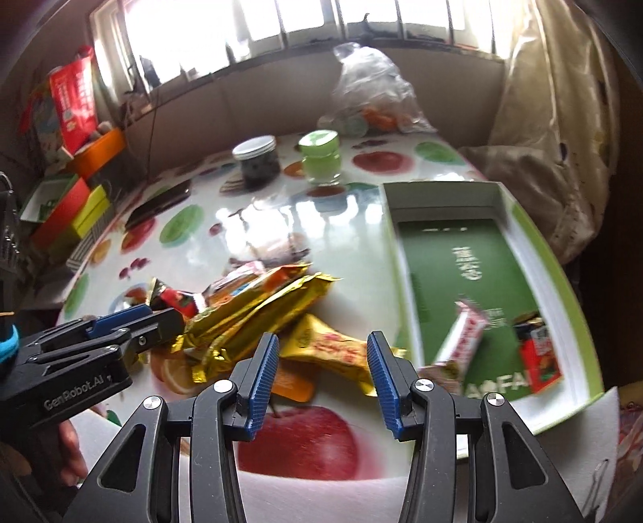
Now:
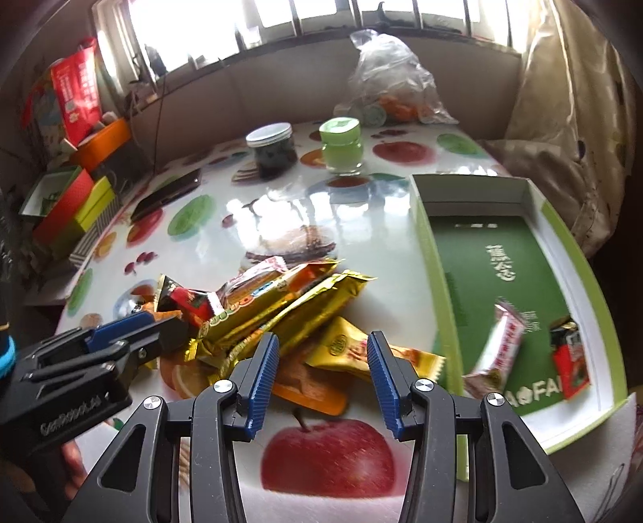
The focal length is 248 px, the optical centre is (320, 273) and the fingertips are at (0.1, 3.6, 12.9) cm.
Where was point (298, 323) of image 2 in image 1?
[270, 319]
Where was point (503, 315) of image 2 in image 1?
[463, 311]
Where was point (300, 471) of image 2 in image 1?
[271, 454]
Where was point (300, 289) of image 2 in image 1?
[274, 289]
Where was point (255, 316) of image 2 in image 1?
[234, 313]
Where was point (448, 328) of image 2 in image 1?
[410, 324]
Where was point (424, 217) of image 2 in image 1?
[391, 222]
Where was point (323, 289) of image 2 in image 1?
[292, 288]
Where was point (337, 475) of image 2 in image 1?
[304, 458]
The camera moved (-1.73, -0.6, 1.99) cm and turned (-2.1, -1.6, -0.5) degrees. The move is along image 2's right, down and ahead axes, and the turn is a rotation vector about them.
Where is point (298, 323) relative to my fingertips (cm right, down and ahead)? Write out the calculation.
Match in image 1: (270, 319)
Lens distortion: small
With the camera's turn undone = (270, 319) rotated by (2.1, 1.6, 0.5) degrees = (277, 309)
Disparity in x = 277 - 298 = -21 px
Pixels from centre = 277 - 320 = -43 px
Depth = (focal length * move right - pixels from centre * move ahead) / disparity = (248 * (-1.73) - (-43) * 1.99) / (-21) = (-429.04 - (-85.57)) / (-21) = -343.47 / (-21) = 16.4 cm
Right of the camera = (x - centre x) * depth / focal length = (298 - 320) * 16.4 / 248 = -1.5 cm
Down from the camera = (y - centre y) * depth / focal length = (323 - 273) * 16.4 / 248 = 3.3 cm
From the fingertips = (right, down, depth) - fingertips = (-1.5, 3.3, 16.4) - (0.1, 3.6, 12.9) = (-1.6, -0.3, 3.5) cm
Would closing now pinch that exact spot? no
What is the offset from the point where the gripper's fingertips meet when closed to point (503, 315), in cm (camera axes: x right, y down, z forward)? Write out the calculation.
Match in image 1: (463, 311)
Lens distortion: too large to triangulate
Depth ~ 13.2 cm
Right of the camera ~ 12.4 cm
Down from the camera ~ 2.8 cm
From the fingertips = (right, down, depth) - fingertips = (12.4, 2.8, 13.2) - (0.1, 3.6, 12.9) = (12.3, -0.8, 0.3) cm
Would closing now pinch that exact spot? no
